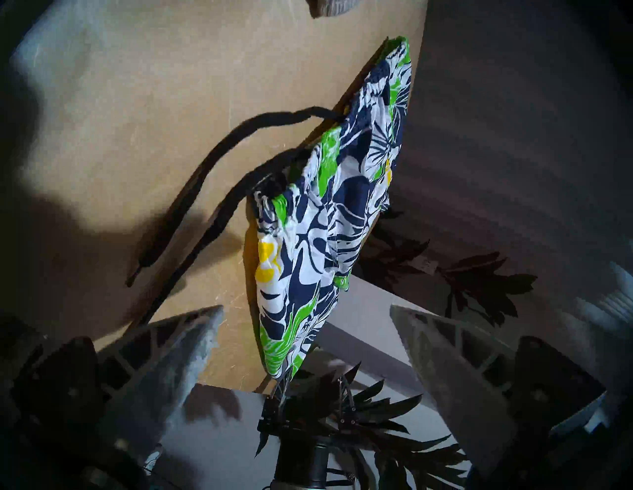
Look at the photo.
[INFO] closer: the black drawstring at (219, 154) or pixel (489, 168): black drawstring at (219, 154)
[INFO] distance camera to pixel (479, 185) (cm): 100.6
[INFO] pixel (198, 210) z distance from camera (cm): 12.3
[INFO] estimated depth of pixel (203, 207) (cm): 12.5
